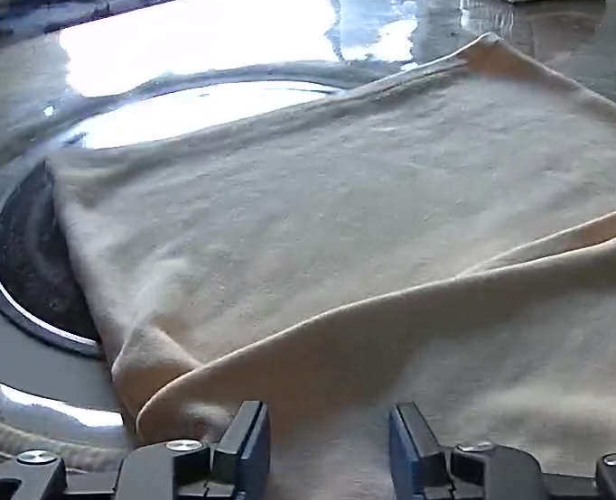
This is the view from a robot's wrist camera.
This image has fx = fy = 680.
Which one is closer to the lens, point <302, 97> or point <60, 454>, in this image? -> point <60, 454>
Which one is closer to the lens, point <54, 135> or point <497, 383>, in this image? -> point <497, 383>
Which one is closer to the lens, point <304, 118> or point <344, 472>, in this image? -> point <344, 472>
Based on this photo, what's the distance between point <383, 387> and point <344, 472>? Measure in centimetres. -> 3 cm
